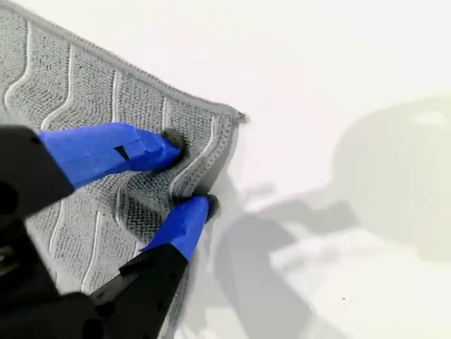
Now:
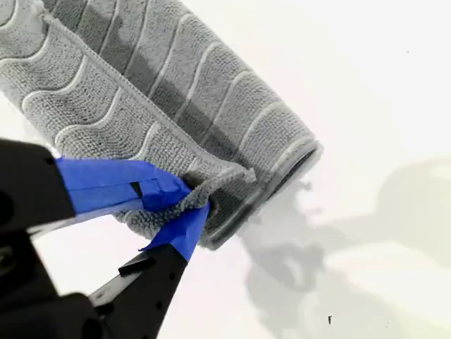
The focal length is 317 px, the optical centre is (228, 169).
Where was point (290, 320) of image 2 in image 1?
out of view
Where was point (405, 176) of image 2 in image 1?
out of view
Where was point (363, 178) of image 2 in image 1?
out of view
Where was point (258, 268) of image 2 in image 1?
out of view
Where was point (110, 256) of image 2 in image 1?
out of view
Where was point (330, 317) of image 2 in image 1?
out of view
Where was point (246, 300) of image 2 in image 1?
out of view
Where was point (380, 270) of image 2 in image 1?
out of view
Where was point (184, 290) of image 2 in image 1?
out of view
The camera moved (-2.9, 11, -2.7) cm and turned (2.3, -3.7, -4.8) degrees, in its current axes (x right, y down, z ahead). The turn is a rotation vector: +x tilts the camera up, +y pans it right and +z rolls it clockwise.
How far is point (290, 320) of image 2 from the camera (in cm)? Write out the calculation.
Same point in image 1: out of view, so can't triangulate
Depth: about 20.1 cm
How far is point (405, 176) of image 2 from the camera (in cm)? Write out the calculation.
Same point in image 1: out of view, so can't triangulate
Depth: about 16.4 cm
